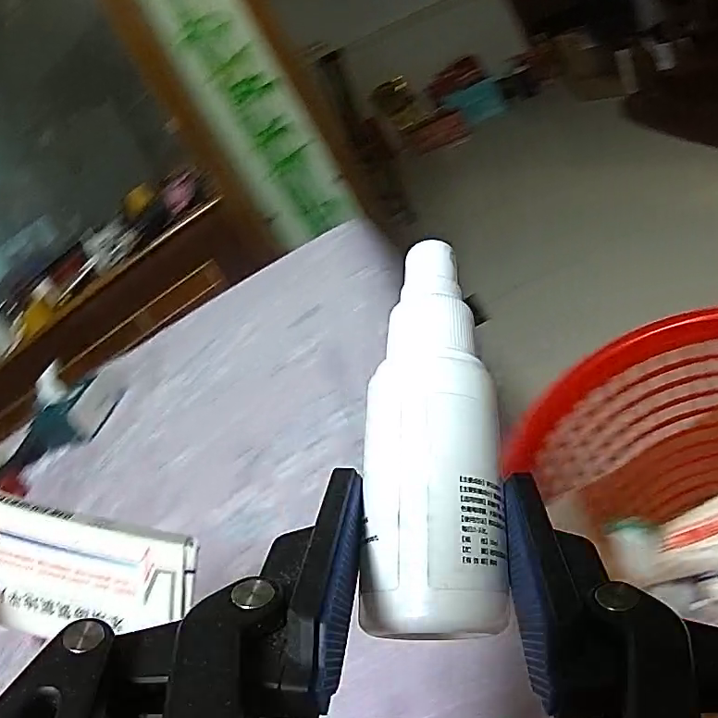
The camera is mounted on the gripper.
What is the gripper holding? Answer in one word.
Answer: Bottle
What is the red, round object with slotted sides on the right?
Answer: A plastic basket
Could you figure out which of the white spray bottle at (433, 440) and the white box at (68, 556) is farther away?
Answer: The white box.
Width of the white spray bottle at (433, 440) please. (in millimeters)
Answer: 28 millimetres.
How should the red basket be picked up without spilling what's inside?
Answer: Grip it firmly by the rim and keep it level as you lift.
distance from the white box at (68, 556) to the white spray bottle at (433, 440)? (in millimeters)
Answer: 161 millimetres.
